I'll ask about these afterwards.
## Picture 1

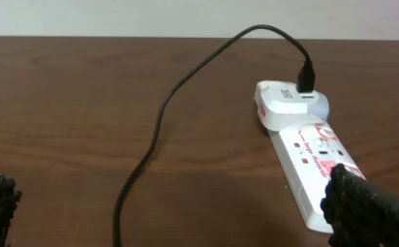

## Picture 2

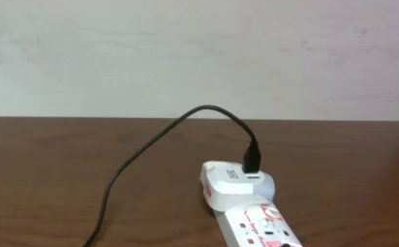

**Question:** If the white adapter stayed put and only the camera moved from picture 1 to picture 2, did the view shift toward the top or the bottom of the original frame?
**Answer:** the top

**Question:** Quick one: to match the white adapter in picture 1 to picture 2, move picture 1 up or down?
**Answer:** down

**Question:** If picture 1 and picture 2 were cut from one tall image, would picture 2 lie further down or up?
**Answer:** up

